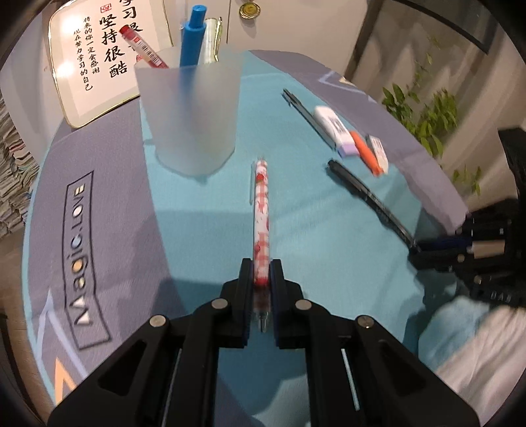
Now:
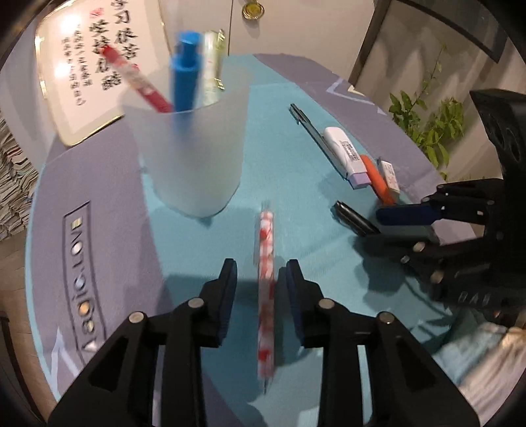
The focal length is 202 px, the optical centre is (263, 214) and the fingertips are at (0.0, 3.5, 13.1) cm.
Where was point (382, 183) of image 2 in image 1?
[370, 154]
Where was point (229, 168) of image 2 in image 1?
[225, 129]
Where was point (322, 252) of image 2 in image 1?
[313, 208]
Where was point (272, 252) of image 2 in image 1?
[268, 195]
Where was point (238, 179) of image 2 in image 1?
[233, 146]
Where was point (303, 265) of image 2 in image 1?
[294, 219]
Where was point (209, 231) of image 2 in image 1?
[205, 188]
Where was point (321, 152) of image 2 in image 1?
[311, 127]
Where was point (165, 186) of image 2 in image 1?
[166, 149]
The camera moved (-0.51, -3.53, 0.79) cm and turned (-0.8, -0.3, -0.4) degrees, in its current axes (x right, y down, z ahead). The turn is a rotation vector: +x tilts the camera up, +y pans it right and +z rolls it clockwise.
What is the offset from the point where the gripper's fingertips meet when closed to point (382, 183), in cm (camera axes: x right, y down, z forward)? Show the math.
Match in image 1: (370, 154)
Lens distortion: too large to triangulate
Estimated depth ≈ 18.3 cm
Right of the camera ≈ 12.3 cm
Down from the camera ≈ -3.2 cm
Offset = (right, down, depth) - fingertips = (12.3, -3.2, 18.3) - (0.0, 3.5, 13.1) = (12.3, -6.7, 5.2) cm
Between the fingers? no
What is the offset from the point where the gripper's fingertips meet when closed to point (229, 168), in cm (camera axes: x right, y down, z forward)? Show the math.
Match in image 1: (225, 129)
Lens distortion: too large to triangulate
Estimated depth ≈ 12.7 cm
Right of the camera = (x - centre x) * depth / focal length = (229 - 263) * 12.7 / 202 = -2.1 cm
Down from the camera = (y - centre y) * depth / focal length = (168 - 214) * 12.7 / 202 = -2.9 cm
Offset = (right, down, depth) - fingertips = (-2.1, -2.9, 12.7) - (0.0, 3.5, 13.1) = (-2.1, -6.4, -0.4) cm
Between the fingers? no
